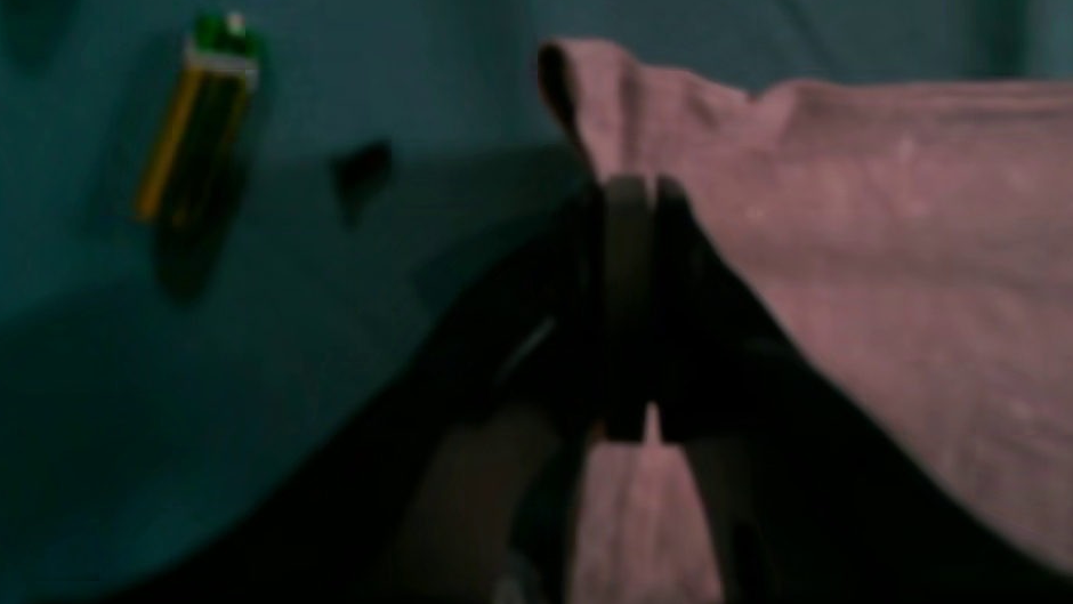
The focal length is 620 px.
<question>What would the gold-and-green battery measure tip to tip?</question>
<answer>Around 5.5 centimeters</answer>
